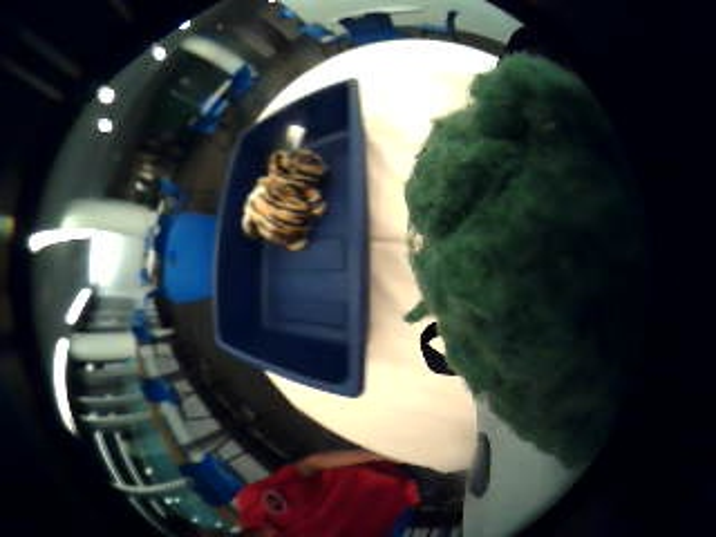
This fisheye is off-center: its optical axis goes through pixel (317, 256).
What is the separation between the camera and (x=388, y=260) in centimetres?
21.8

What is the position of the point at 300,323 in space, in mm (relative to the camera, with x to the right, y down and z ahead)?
(-28, 106, 266)

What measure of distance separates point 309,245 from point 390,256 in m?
0.126

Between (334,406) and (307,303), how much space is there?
18.4cm

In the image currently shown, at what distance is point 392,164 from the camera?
225 mm

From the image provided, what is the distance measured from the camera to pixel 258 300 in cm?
30.2

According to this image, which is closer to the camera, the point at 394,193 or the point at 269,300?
the point at 394,193

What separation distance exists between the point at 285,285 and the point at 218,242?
5.22 inches

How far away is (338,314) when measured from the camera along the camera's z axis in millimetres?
239

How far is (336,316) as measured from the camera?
0.786 ft

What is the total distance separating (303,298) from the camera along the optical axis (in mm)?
272

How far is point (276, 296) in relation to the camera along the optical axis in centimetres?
30.0

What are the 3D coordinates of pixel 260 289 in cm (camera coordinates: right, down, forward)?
(-10.6, 6.0, 30.8)

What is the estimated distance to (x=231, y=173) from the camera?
10.66 inches

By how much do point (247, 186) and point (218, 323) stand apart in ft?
0.804

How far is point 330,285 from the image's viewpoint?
253mm

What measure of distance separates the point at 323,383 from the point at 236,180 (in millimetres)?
330

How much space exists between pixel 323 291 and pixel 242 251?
15.5 centimetres

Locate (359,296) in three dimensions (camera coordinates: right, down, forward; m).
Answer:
(0.033, 0.032, 0.137)
